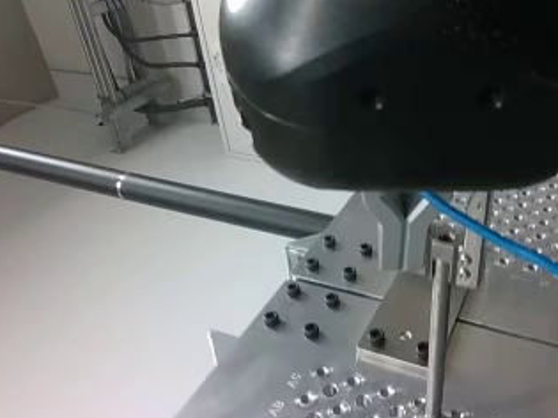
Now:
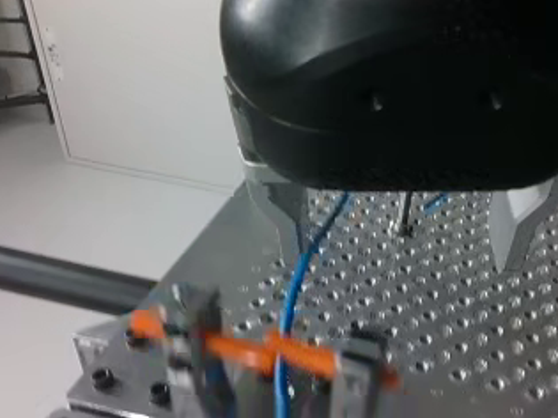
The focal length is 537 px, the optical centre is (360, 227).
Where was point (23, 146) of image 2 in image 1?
[192, 142]
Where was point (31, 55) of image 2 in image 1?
[197, 64]
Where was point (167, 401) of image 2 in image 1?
[354, 278]
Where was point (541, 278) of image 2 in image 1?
out of view
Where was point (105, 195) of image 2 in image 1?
[258, 183]
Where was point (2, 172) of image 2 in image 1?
[177, 165]
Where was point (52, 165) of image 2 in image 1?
[215, 158]
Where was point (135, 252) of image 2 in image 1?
hidden
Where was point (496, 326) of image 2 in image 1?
out of view
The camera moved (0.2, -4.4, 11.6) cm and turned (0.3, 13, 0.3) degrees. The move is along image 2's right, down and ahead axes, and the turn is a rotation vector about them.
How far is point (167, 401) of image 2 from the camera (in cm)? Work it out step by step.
Same point in image 1: (354, 278)
Lens distortion: small
Without the rotation = (354, 278) rotated by (-0.3, -13, -0.3) degrees = (230, 283)
Disparity in y = 283 - 401 = -118 px
Pixels from centre = 283 - 227 = 56 px
Depth = (focal length · move down - pixels from centre · move ahead) / disparity = (537 · (-4.4) - 56 · 11.6) / (-118) = (-2362.8 - 649.6) / (-118) = -3012.4 / (-118) = 25.5 cm
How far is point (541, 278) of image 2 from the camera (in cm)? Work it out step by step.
Same point in image 1: out of view, so can't triangulate
Depth by eye ≈ 36.3 cm
